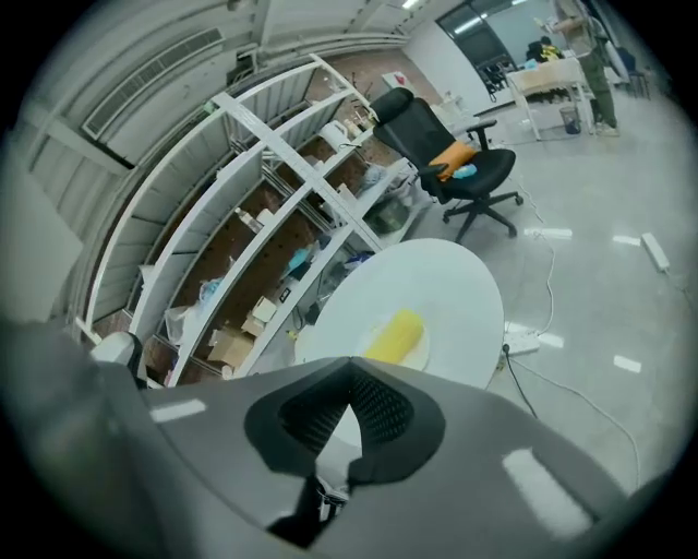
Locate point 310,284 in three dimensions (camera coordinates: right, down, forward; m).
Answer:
(-0.281, 0.049, 1.089)

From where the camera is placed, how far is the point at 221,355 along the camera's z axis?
2.923ft

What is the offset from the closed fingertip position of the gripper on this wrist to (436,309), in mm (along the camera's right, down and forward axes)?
(155, 4, 161)

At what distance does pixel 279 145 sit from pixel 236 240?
3.041 feet

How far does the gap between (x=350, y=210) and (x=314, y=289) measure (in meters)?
0.82

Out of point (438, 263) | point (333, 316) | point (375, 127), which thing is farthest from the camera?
point (375, 127)

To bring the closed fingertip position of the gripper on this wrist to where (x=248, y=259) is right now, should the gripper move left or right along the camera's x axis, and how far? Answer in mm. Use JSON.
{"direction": "left", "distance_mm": 613}

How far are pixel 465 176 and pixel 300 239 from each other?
1450 mm

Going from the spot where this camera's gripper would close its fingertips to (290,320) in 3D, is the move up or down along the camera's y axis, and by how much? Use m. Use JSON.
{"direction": "down", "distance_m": 0.378}

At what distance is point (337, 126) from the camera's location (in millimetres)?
1076

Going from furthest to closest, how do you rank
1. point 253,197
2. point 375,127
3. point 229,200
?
point 253,197 > point 229,200 > point 375,127

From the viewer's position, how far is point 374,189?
131.9 cm

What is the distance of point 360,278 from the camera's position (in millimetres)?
509

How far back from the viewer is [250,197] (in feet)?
4.27

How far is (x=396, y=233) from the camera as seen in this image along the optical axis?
141.6cm

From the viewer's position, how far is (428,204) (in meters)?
1.67

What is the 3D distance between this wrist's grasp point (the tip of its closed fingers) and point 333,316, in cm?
40.5

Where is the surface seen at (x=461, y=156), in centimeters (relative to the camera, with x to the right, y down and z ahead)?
(67.6, -74.1, 76.9)

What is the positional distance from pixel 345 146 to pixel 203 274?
164.4cm

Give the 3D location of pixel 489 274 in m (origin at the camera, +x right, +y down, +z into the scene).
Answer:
(0.225, -0.004, 0.225)

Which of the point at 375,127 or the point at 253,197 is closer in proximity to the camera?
the point at 375,127

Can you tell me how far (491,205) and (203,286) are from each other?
2.07 m

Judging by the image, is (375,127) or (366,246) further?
(366,246)

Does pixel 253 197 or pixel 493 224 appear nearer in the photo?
pixel 493 224

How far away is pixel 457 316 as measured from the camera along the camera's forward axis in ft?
0.76

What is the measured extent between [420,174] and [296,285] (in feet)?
3.46

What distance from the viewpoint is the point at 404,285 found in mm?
365
